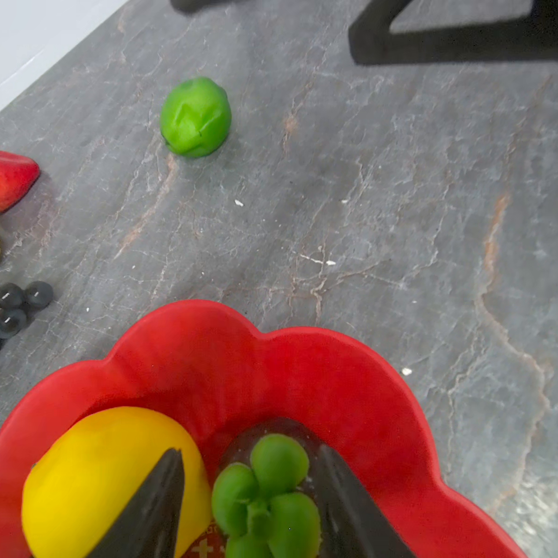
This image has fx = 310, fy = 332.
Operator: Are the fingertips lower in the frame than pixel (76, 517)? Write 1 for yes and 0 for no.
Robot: 0.
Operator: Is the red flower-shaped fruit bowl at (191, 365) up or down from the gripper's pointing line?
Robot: It's down.
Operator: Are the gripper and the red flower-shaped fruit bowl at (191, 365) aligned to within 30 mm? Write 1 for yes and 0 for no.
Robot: 0
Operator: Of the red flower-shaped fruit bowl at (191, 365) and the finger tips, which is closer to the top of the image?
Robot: The red flower-shaped fruit bowl at (191, 365) is closer to the top edge than the finger tips.
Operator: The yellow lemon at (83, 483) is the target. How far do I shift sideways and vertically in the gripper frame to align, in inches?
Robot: Shift 2.7 in to the left and 1.5 in down.
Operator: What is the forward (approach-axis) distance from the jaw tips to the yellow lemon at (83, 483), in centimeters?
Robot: Looks like 1.7 cm.
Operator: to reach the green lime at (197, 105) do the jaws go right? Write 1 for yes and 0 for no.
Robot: 0
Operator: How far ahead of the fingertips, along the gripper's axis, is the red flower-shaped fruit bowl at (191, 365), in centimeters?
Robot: It's 7.6 cm.
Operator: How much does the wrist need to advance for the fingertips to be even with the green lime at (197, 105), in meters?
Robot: Approximately 0.219 m.
